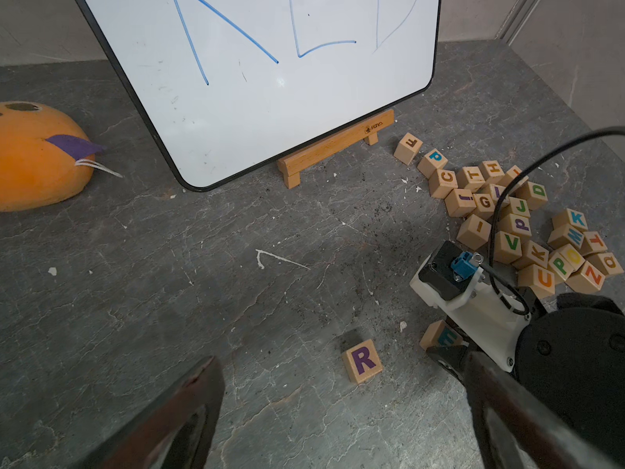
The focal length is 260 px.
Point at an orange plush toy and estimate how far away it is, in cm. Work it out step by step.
Location: (33, 162)
Endpoints: (45, 106), (45, 204)
Size in the image = 204 - 106 = 98 px
Actual size ≈ 9.4 cm
Distance from the camera = focal length × actual size / size in the image = 260 × 9.4 / 98 = 24.9 cm
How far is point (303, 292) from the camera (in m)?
0.31
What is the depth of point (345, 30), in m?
0.31
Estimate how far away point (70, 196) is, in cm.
28.9
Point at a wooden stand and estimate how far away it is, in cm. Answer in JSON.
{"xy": [363, 131], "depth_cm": 37.2}
